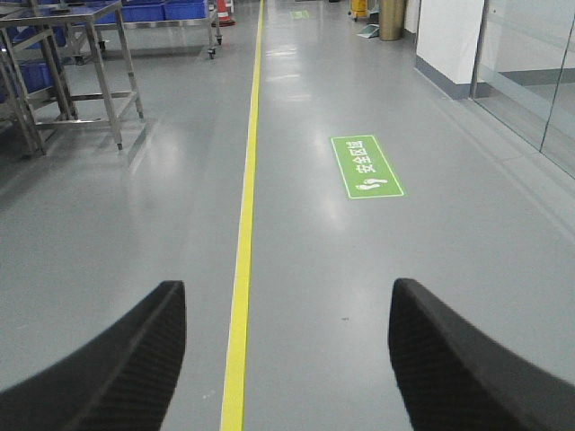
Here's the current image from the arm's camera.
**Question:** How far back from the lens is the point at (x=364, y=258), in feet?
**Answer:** 5.6

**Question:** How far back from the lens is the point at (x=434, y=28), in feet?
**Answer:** 11.6

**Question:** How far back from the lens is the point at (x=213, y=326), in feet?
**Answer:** 4.8

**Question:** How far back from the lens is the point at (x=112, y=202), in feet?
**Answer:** 7.2

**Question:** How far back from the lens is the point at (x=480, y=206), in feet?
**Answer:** 6.5

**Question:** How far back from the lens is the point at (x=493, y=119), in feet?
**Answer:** 9.4

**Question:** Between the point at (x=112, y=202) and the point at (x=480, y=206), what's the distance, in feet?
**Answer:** 5.6

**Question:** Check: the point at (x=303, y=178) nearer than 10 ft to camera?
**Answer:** yes

